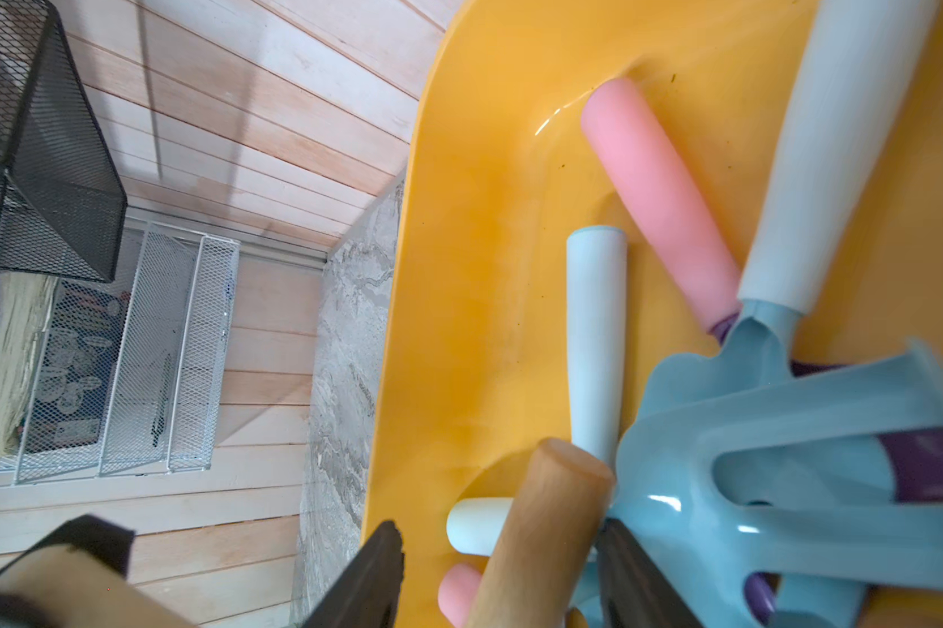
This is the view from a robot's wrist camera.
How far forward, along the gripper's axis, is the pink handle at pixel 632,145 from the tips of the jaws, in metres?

0.088 m ahead.

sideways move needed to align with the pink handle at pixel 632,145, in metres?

Roughly 0.046 m to the right.

